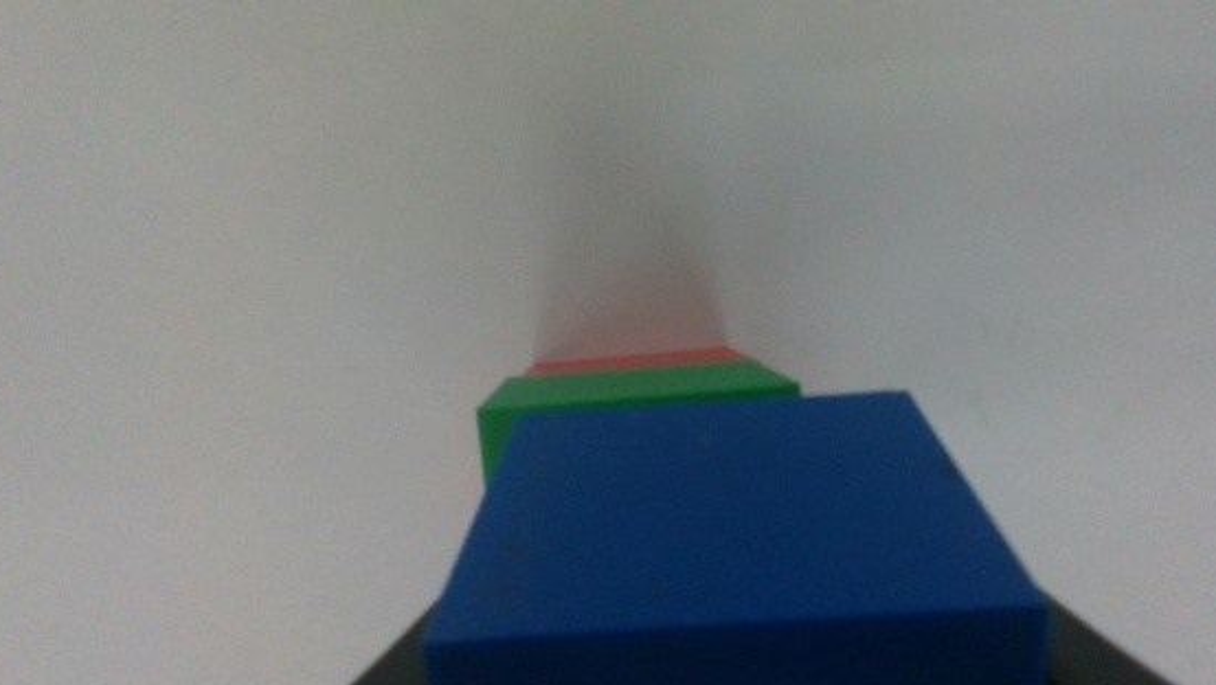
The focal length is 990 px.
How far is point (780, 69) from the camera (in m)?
0.251
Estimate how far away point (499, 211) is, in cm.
25.0
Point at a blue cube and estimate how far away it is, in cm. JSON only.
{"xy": [742, 611], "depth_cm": 8.4}
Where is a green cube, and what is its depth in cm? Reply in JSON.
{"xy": [734, 380], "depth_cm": 19.8}
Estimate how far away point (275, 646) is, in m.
0.264
